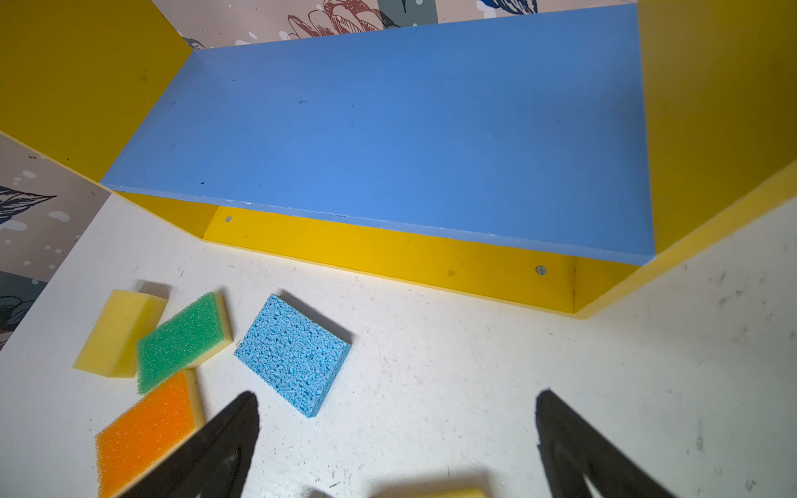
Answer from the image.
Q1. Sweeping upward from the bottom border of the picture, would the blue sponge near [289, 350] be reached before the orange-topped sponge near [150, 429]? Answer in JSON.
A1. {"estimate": "no"}

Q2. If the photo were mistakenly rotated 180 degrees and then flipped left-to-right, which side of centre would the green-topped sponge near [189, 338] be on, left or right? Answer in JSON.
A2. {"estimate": "left"}

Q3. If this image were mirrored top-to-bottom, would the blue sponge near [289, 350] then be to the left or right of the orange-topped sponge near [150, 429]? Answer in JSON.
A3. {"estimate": "right"}

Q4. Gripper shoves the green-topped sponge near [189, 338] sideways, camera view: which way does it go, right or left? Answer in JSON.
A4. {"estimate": "left"}

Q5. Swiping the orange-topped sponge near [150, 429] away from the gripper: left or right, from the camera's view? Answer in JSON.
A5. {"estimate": "left"}

